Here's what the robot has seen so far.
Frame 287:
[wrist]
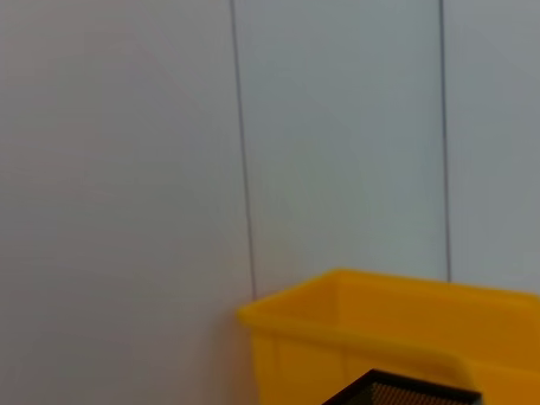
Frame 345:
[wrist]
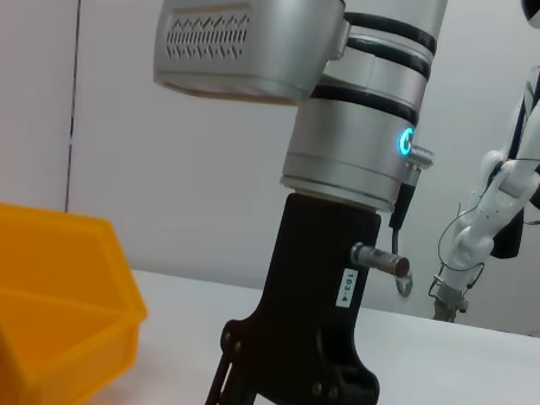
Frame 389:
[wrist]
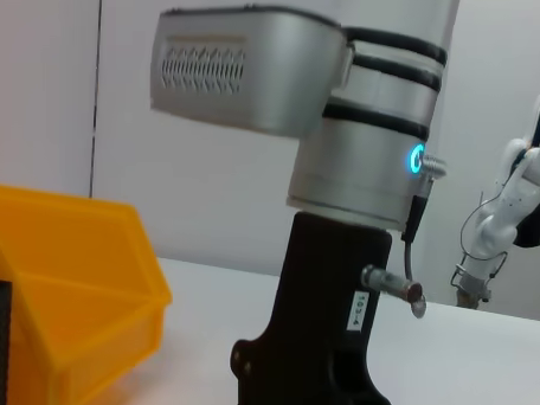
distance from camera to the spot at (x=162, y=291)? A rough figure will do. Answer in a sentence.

The distance from the camera to the spot at (x=162, y=291) is 503 millimeters.

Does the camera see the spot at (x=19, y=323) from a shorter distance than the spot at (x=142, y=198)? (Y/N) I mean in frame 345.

Y.

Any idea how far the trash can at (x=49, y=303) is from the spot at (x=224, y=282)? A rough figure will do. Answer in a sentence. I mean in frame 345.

The trash can at (x=49, y=303) and the spot at (x=224, y=282) are 357 millimeters apart.

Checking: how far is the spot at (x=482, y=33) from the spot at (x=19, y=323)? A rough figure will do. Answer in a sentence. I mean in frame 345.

The distance of the spot at (x=482, y=33) from the spot at (x=19, y=323) is about 2134 millimeters.

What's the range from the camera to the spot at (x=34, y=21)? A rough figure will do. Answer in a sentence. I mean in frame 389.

The spot at (x=34, y=21) appears at a camera distance of 738 millimeters.

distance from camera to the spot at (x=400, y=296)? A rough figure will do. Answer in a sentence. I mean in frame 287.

In camera coordinates, the spot at (x=400, y=296) has a depth of 614 millimeters.

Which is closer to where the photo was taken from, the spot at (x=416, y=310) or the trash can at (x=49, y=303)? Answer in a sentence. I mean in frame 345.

Between the trash can at (x=49, y=303) and the spot at (x=416, y=310), the nearer to the camera turns out to be the trash can at (x=49, y=303).

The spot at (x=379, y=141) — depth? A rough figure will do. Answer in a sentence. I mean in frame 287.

Measured from the camera, the spot at (x=379, y=141) is 794 millimeters away.

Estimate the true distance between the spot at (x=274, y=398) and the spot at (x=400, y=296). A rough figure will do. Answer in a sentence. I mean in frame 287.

The spot at (x=274, y=398) and the spot at (x=400, y=296) are 139 millimeters apart.

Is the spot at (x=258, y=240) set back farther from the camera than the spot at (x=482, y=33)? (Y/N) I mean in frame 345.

N.

